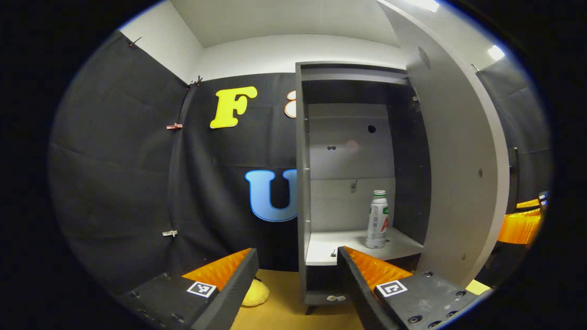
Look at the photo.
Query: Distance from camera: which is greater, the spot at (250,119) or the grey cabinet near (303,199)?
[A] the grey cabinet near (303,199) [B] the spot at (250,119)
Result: B
